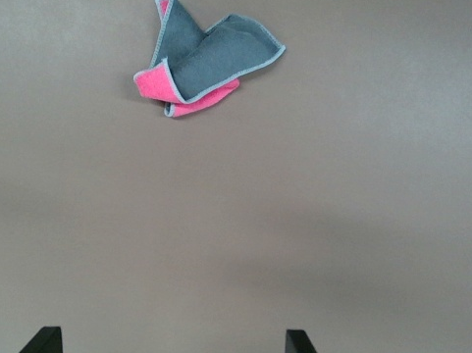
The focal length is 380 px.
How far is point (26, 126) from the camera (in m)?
0.542
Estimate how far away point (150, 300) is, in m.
0.605
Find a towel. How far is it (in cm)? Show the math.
Pixel: (196, 65)
Edges: (194, 110), (221, 18)
Apparent span = √((221 − 194)² + (110 − 18)²) = 96 px
True span ≈ 12.7 cm
Distance from the camera = focal length × true span ÷ apparent span = 380 × 12.7 ÷ 96 = 50.3 cm
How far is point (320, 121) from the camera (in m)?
0.536
